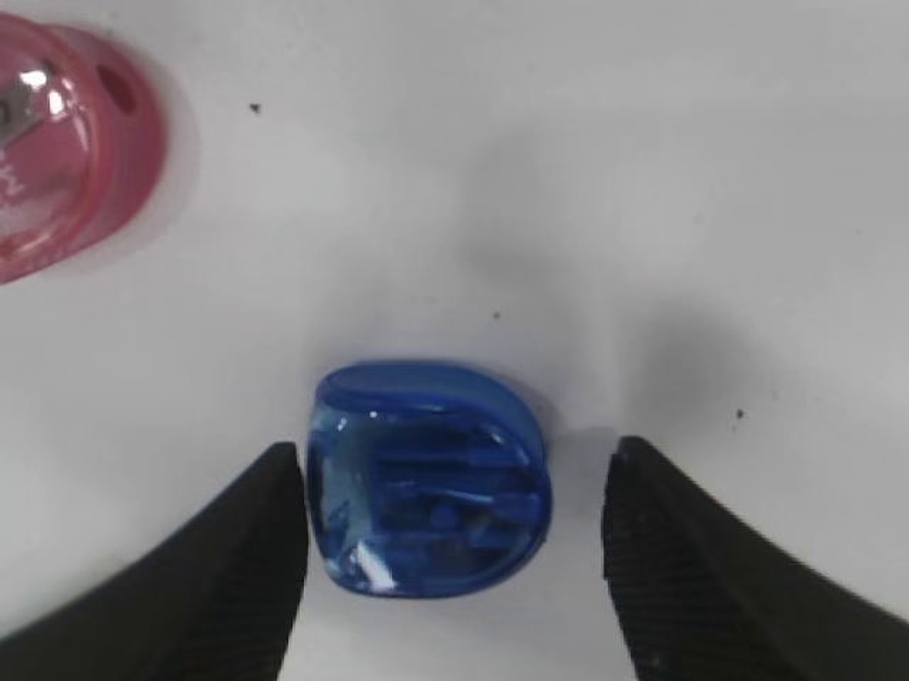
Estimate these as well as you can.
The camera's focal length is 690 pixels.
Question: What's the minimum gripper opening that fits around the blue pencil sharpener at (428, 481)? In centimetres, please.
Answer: 4.0 centimetres

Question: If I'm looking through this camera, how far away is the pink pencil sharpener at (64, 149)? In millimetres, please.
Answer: 104 millimetres

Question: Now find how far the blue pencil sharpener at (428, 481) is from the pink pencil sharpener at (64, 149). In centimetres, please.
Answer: 7.4 centimetres

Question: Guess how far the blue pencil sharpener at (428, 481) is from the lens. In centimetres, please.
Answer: 11.2 centimetres

